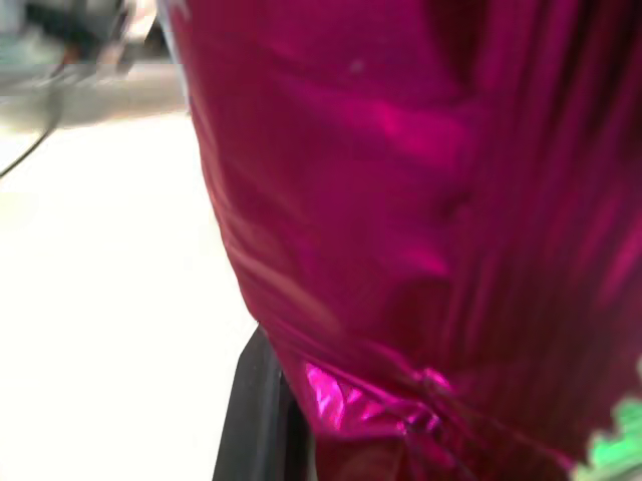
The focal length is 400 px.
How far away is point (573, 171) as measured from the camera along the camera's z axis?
0.187 feet

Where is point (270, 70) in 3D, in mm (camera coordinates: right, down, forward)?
(-7, -26, 61)

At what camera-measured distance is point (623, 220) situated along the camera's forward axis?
0.190ft

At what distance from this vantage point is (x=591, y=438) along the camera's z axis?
0.241 ft

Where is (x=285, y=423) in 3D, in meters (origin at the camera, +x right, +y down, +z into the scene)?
(-0.005, 0.033, 0.072)

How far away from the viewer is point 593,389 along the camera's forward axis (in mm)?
70

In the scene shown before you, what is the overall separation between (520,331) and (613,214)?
0.024 m

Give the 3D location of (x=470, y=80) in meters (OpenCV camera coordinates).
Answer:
(0.022, -0.023, 0.057)

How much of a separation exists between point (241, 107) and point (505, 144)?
41mm

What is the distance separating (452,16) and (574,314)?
5.4 cm

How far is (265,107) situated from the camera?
2.50 inches

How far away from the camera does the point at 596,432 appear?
73 mm

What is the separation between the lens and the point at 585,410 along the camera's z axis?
7.2 centimetres

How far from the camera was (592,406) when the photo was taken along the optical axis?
0.071 m

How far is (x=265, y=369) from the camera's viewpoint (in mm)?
77

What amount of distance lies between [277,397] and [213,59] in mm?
60
